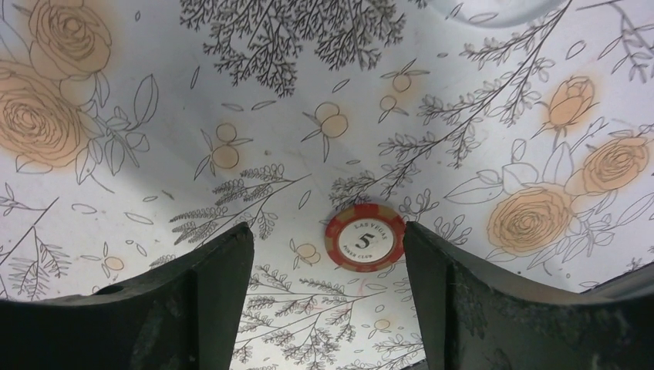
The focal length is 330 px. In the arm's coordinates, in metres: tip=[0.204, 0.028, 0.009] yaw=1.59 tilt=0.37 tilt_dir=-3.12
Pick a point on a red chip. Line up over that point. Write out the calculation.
Red chip: at (364, 234)
Spot straight below the gripper: (328, 221)
Offset right in the image ~ 0.017 m
Offset up in the image ~ -0.007 m
Image right, in the arm's axes = (cos(yaw), sin(yaw)) = (cos(1.59), sin(1.59)) = (-0.019, 1.000)
Image up, in the arm's axes = (-sin(yaw), cos(yaw)) = (-1.000, -0.019)
Move = offset right * image right + offset up * image up = 0.017 * (-0.019, 1.000) + (-0.007) * (-1.000, -0.019) = (0.007, 0.017) m
New position = tip + move = (0.204, 0.028) + (0.007, 0.017) = (0.211, 0.045) m
Length of the move = sqrt(0.007**2 + 0.017**2) = 0.018 m
Lined up before moving (within 0.02 m)? 0.018 < 0.02, so yes
